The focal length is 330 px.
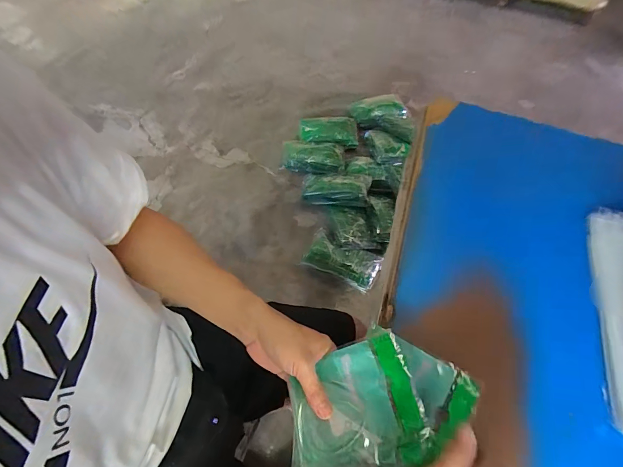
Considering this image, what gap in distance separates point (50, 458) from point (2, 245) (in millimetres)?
166

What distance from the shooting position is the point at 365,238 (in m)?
1.21

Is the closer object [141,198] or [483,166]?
[141,198]

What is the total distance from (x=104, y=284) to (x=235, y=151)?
127.7 cm

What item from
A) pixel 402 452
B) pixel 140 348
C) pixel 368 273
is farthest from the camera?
pixel 368 273

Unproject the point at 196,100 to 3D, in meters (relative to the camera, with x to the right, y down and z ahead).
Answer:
(-0.577, -0.668, 1.655)

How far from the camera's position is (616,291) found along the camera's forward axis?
1.640 ft

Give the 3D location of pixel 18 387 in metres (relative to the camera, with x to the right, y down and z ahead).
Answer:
(-0.202, 0.106, 0.228)

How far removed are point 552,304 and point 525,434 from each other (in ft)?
0.72

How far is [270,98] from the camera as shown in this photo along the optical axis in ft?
5.37

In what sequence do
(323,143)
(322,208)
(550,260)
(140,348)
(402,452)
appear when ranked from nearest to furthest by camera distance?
(402,452) → (140,348) → (550,260) → (322,208) → (323,143)

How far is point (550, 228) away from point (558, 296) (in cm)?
10.1

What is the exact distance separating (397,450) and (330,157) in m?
1.18

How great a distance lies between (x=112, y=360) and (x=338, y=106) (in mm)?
1428

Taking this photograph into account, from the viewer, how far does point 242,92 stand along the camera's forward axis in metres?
1.63

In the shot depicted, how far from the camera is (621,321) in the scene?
496 mm

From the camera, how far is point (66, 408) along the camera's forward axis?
27.0 centimetres

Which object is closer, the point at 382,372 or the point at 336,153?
the point at 382,372

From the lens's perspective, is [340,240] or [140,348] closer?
[140,348]

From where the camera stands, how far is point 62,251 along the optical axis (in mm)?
267

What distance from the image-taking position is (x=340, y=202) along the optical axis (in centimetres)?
126.5

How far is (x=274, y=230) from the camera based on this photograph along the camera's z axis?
1290 mm

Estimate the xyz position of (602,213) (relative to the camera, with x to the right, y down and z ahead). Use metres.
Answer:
(0.435, -0.030, 0.493)
